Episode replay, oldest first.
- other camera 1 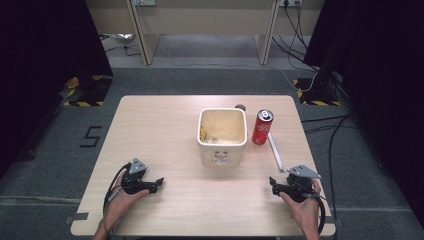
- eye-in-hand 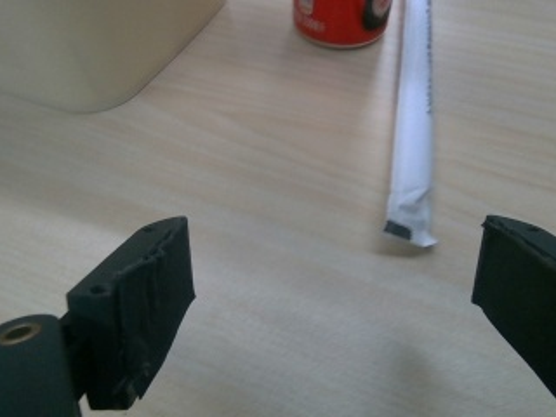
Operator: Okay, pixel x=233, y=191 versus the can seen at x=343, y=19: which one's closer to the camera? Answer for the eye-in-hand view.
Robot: pixel x=233, y=191
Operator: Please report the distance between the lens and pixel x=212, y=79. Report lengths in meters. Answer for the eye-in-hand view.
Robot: 0.205 metres
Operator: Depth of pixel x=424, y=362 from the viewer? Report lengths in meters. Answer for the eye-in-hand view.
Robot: 0.122 metres
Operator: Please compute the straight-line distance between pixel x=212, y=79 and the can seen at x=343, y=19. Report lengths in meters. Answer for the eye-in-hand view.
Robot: 0.076 metres
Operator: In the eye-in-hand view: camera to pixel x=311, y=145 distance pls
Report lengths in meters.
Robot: 0.176 metres
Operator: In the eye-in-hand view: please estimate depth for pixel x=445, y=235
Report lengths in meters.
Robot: 0.148 metres
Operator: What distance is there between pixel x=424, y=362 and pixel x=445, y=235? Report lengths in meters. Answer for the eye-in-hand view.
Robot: 0.051 metres
